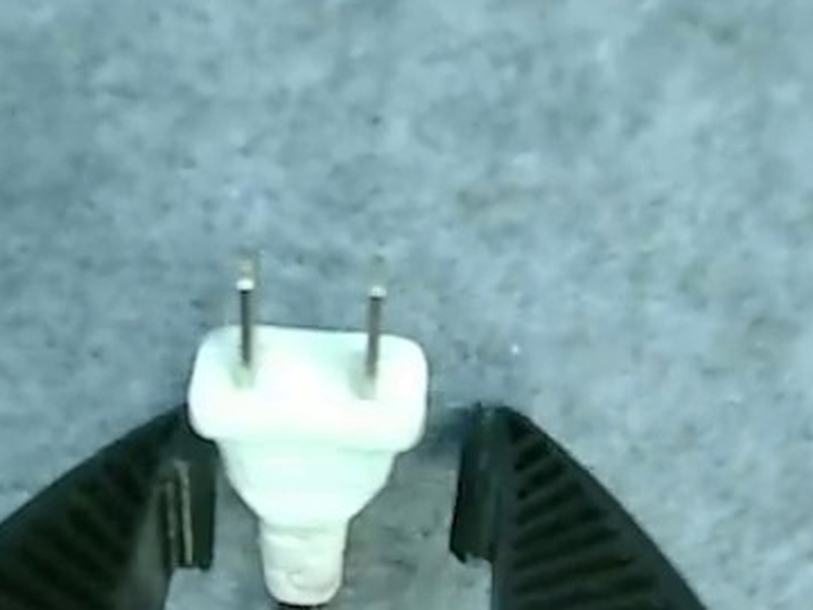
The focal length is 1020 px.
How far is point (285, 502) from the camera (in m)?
0.112
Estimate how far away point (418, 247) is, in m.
0.106
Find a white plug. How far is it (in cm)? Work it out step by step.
Pixel: (308, 396)
Opposite edges: (195, 363), (390, 468)
Span in the image = √((390 - 195)² + (468 - 363)²) = 221 px
Actual span ≈ 2.4 cm
Depth = focal length · actual span / span in the image = 1020 · 2.4 / 221 = 11.1 cm
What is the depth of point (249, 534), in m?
0.128
